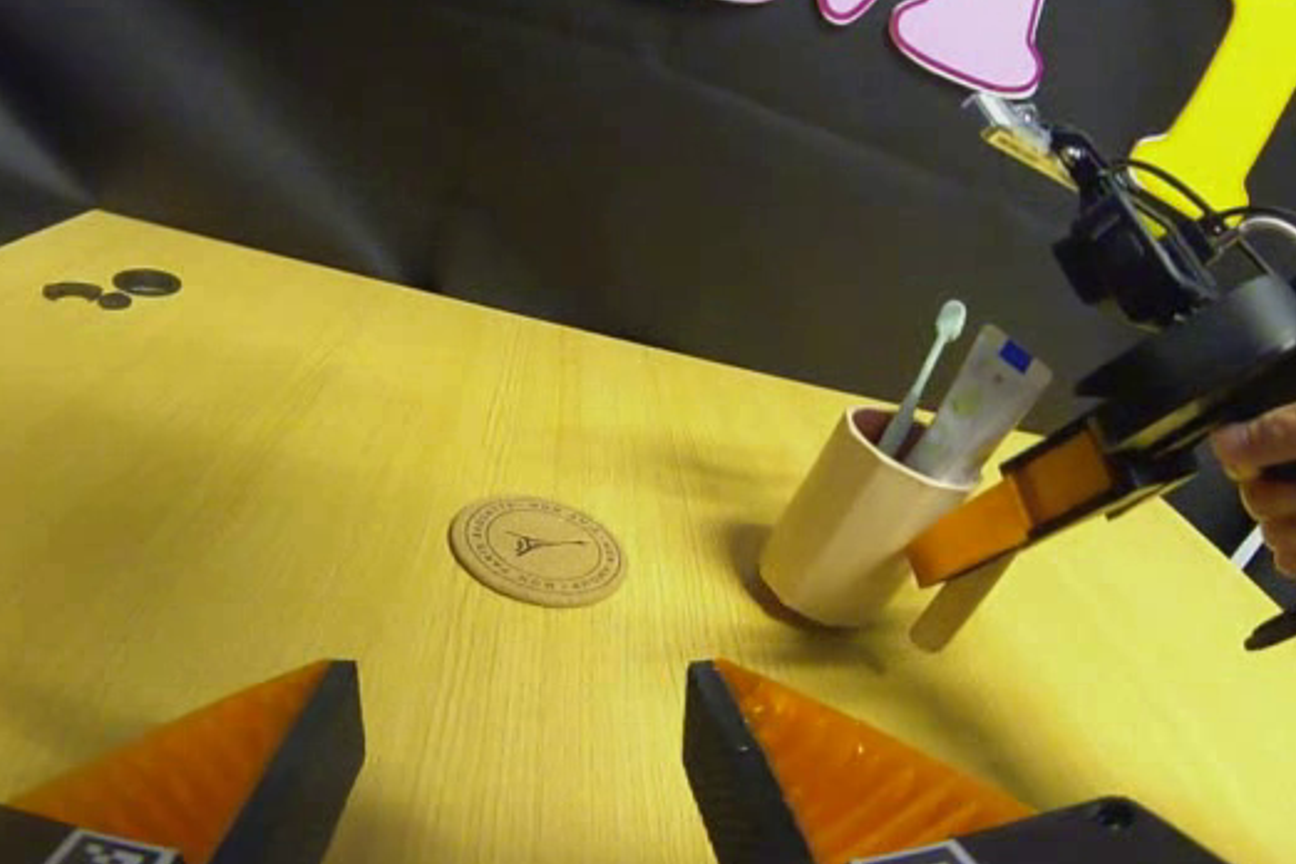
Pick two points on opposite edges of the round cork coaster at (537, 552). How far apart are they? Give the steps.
Physical size ≈ 9.0 cm
Opposite edges: (448, 529), (624, 573)
Size in pixels = √((624 - 448)² + (573 - 529)²) = 181 px
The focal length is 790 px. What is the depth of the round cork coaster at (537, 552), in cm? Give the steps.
Distance = focal length · physical size / size in pixels = 790 · 9.0 / 181 = 39.3 cm
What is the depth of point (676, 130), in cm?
59.6
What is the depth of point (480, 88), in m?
0.588
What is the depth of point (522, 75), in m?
0.580
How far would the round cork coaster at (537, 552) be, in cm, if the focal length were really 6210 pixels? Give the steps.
Distance = focal length · physical size / size in pixels = 6210 · 9.0 / 181 = 308.8 cm
